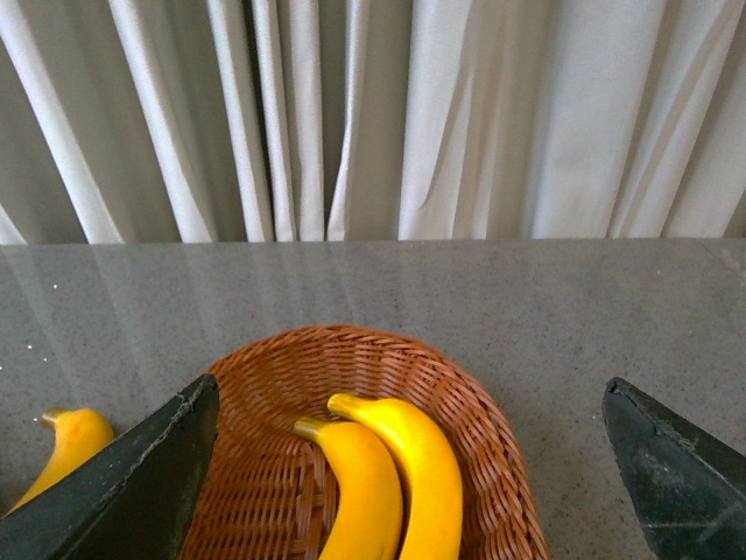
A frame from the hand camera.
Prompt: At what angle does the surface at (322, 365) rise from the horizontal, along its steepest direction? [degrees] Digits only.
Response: 68

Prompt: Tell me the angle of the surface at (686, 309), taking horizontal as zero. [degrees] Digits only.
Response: 0

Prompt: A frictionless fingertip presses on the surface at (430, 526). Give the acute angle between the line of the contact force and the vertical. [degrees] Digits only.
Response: 17

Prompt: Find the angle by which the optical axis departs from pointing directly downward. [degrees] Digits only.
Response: 57

